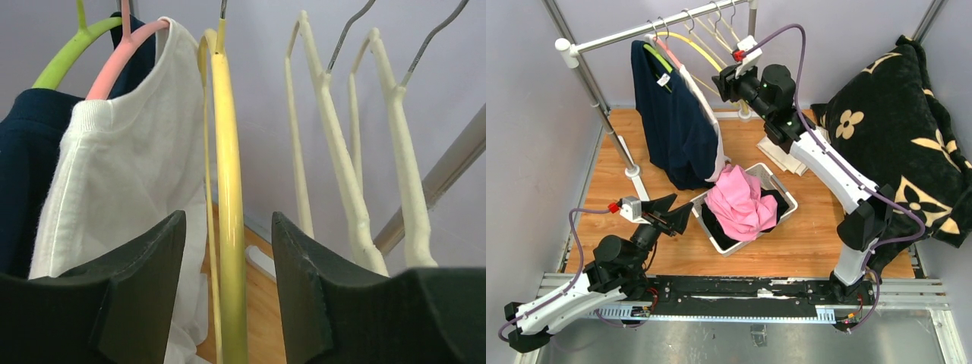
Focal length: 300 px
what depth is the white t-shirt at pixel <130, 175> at ~20.3 centimeters
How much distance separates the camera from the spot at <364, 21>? ~36.0 centimeters
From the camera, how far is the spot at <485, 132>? ~20.5 centimeters
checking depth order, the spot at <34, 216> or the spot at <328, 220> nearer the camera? the spot at <34, 216>
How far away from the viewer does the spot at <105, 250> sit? ~17.6 centimeters
